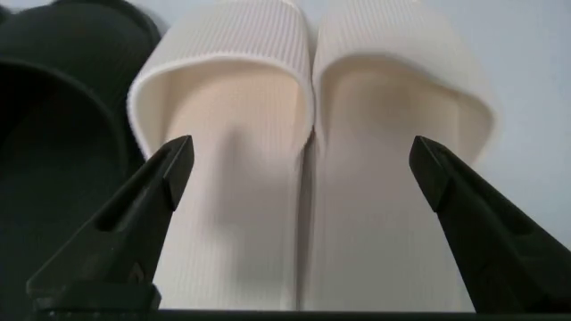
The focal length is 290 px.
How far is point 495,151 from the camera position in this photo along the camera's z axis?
7.70 inches

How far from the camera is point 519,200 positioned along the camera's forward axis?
0.187 m
